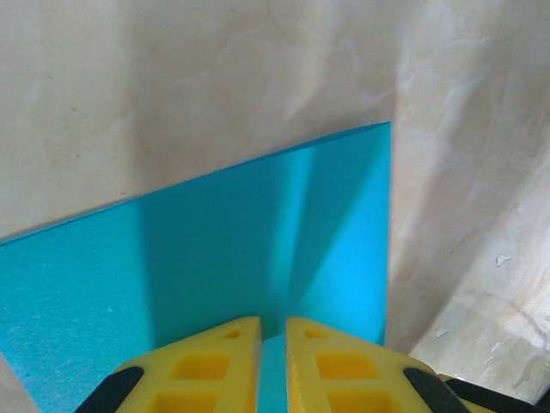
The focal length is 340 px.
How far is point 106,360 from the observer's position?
73mm

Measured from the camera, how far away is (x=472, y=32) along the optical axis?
10.6 centimetres

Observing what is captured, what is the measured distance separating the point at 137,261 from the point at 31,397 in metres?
0.033

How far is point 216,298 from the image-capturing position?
0.271 ft

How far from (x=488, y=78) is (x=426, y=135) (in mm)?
36

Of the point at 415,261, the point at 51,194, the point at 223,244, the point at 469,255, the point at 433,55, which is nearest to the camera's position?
the point at 51,194

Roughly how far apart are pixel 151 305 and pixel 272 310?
0.111ft

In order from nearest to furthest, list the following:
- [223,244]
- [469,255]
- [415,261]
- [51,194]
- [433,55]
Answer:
[51,194], [223,244], [433,55], [415,261], [469,255]

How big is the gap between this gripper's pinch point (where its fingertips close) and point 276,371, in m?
0.017

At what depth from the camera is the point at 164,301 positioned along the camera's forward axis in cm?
7.6

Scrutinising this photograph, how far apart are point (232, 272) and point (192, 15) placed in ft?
0.181

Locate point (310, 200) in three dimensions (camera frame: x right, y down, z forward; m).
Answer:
(0.011, -0.002, 0.088)

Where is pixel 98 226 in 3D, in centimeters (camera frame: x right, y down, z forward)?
(-3.2, 0.3, 6.3)

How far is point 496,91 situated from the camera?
0.124m

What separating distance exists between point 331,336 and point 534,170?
15.0 centimetres

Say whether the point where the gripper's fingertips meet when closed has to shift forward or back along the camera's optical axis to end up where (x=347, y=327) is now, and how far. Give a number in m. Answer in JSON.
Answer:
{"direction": "forward", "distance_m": 0.021}

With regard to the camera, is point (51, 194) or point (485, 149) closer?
point (51, 194)

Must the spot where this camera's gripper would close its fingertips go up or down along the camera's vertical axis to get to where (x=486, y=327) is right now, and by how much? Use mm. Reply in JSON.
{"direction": "down", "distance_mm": 33}

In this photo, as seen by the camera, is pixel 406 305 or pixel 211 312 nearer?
pixel 211 312

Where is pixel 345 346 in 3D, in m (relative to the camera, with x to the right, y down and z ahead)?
(0.017, 0.030, 0.073)

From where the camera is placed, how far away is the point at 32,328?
0.063 meters

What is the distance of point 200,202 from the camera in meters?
0.072

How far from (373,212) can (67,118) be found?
8.2cm

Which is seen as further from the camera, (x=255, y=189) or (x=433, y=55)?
(x=433, y=55)

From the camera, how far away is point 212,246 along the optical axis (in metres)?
0.077

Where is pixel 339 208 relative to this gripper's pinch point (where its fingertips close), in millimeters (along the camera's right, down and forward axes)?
(19, -34, 1)

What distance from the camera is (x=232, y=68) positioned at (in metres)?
0.069
